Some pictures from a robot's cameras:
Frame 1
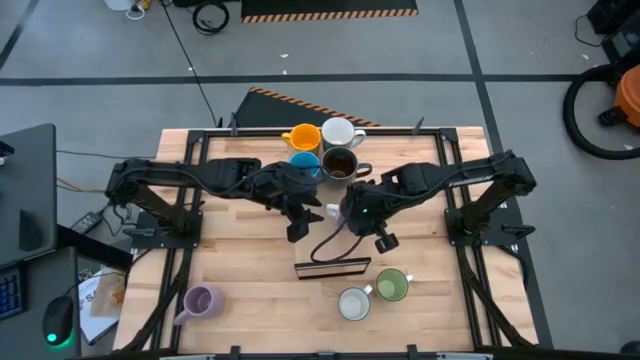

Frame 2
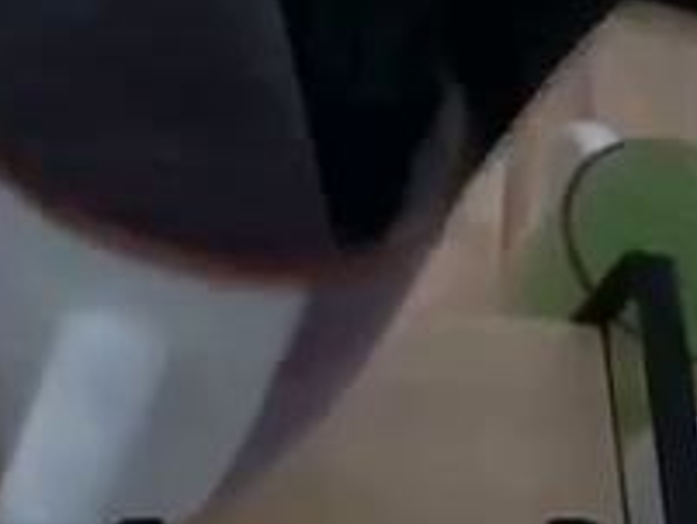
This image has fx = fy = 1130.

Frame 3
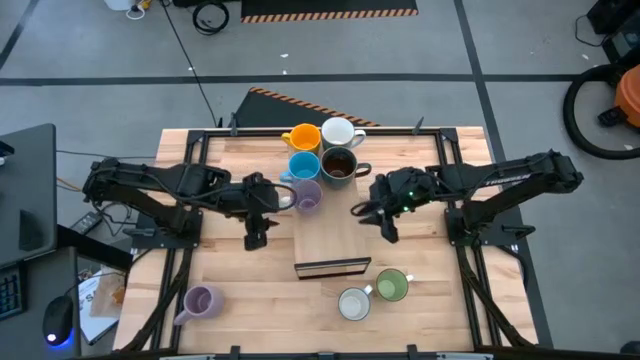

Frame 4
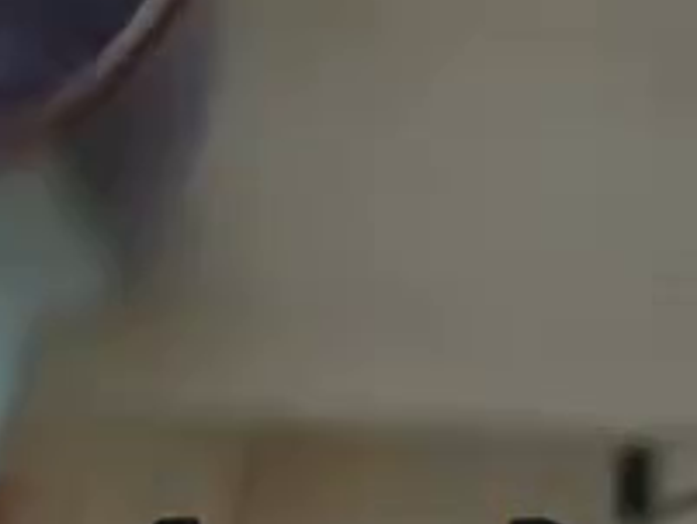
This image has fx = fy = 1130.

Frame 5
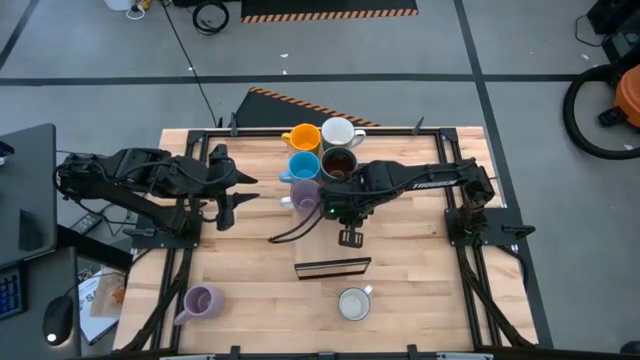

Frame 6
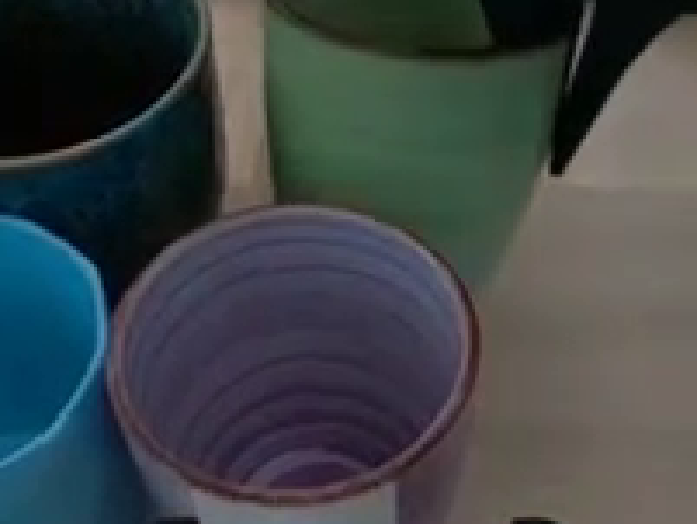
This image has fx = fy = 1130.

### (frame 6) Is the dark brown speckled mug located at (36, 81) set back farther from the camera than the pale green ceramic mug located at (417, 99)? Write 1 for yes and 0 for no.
1

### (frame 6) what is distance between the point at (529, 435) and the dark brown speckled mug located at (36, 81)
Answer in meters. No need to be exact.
0.19 m

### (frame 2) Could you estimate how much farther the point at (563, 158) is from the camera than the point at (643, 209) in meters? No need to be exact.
0.07 m

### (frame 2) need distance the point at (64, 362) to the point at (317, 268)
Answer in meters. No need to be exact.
0.04 m

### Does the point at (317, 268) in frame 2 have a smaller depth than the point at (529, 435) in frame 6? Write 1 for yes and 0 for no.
1

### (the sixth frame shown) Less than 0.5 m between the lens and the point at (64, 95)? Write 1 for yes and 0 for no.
1

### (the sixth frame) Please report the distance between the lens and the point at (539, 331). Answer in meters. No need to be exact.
0.39 m

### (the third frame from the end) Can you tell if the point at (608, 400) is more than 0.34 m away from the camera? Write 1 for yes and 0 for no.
0

